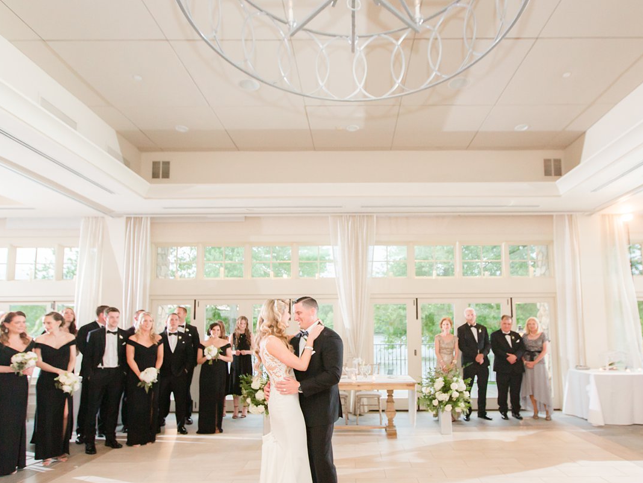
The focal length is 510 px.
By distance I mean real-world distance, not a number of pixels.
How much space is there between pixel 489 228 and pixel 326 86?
446 centimetres

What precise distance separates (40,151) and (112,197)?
200cm

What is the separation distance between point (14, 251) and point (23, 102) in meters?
5.81

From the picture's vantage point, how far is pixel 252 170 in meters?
8.39

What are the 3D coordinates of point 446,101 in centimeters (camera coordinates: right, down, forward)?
(156, -173, 639)

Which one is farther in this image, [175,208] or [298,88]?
[175,208]

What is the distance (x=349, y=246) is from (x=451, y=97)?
3.39m

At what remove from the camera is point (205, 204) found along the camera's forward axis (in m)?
8.43

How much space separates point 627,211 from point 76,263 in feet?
32.5

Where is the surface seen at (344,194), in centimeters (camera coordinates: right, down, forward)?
(37, -72, 800)

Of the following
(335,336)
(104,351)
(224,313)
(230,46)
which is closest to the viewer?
(335,336)

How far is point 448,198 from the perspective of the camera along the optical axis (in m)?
7.97

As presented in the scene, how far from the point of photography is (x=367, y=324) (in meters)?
8.80

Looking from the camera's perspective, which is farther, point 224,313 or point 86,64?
point 224,313

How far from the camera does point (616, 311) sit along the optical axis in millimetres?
8378

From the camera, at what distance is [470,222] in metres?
9.04

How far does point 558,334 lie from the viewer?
28.4 feet

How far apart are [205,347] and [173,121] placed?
315cm

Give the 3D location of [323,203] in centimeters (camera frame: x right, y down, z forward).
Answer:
(3, -60, 830)

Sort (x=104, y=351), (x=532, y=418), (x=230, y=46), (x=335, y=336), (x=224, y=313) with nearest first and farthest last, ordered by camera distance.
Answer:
1. (x=335, y=336)
2. (x=230, y=46)
3. (x=104, y=351)
4. (x=532, y=418)
5. (x=224, y=313)

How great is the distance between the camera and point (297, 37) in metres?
4.89

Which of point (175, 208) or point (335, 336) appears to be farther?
point (175, 208)

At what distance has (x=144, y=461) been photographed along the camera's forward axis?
5.64m
